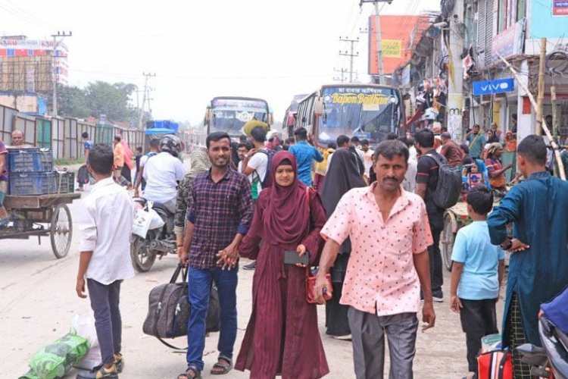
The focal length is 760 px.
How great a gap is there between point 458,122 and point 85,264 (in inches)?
554

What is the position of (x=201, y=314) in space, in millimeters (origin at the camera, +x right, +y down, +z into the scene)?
(-600, 907, 5465)

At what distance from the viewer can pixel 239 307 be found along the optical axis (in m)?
8.03

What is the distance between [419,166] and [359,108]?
41.8ft

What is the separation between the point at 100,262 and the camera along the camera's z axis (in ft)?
17.0

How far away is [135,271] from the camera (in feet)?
32.6

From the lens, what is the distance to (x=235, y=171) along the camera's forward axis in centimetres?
568

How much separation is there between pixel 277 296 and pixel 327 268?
2.23 feet

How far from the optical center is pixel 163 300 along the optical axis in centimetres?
556

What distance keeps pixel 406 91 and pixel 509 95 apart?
76.9 ft

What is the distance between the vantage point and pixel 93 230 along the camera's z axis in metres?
5.12

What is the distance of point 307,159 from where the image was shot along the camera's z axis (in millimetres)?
11117

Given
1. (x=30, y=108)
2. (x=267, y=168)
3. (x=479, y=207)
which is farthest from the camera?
(x=30, y=108)

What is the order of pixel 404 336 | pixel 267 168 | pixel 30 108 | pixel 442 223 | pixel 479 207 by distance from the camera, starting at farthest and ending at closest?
pixel 30 108 > pixel 267 168 > pixel 442 223 > pixel 479 207 > pixel 404 336

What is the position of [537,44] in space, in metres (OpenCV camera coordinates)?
(5.99, -3.43, 17.86)

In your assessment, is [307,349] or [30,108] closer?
[307,349]

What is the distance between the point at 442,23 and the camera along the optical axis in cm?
2378

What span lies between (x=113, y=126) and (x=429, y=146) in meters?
50.1

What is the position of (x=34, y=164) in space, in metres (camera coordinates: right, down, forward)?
(-3.41, -0.34, 10.34)

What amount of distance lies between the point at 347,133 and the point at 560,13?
6.08 metres

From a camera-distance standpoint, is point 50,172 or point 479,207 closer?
point 479,207

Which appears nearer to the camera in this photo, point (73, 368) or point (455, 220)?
point (73, 368)

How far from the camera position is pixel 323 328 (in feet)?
23.8
